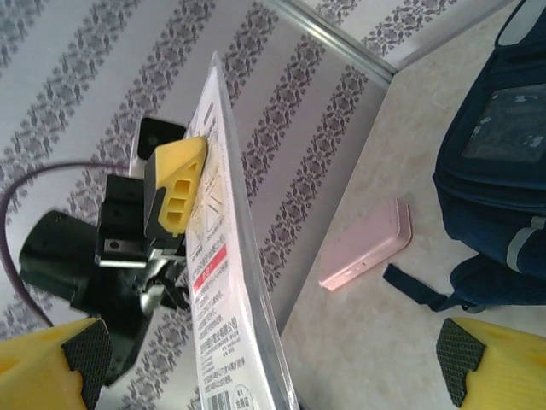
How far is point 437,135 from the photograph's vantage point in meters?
0.540

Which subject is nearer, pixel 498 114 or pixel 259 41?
pixel 498 114

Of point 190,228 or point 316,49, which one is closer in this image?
point 190,228

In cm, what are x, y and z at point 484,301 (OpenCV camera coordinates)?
(18.6, 8.2, 29.4)

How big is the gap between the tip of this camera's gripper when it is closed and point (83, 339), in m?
0.049

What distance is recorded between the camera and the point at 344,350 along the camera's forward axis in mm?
504

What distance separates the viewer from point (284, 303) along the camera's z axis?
781 mm

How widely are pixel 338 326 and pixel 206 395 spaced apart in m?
0.420

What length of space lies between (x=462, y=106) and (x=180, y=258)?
1.157 feet

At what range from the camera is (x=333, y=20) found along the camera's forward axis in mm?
786

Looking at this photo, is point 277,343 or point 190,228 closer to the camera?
point 277,343

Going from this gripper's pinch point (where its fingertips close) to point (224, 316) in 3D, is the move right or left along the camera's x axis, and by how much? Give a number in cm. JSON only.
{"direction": "left", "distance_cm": 2.2}

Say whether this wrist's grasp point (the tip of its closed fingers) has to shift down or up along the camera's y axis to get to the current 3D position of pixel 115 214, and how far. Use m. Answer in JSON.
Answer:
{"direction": "up", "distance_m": 0.031}

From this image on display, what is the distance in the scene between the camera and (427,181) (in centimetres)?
50.9

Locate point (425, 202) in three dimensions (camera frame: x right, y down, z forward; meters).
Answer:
(0.224, -0.009, 0.492)

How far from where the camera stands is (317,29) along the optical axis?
80.1 cm

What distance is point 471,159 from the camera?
13.24 inches

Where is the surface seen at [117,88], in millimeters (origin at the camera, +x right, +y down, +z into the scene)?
(-320, -247, 685)

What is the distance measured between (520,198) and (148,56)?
707mm

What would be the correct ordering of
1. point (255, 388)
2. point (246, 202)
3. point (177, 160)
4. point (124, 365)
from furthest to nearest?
1. point (124, 365)
2. point (177, 160)
3. point (246, 202)
4. point (255, 388)

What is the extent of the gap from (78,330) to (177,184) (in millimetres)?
136

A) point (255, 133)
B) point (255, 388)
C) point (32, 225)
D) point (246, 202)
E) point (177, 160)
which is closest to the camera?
point (255, 388)

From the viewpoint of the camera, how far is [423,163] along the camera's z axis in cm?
53.8

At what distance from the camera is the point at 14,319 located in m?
0.627

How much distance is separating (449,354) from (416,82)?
2.339ft

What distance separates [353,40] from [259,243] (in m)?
0.539

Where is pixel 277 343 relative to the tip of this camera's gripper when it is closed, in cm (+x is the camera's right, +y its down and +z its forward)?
(0.1, 1.5, 3.1)
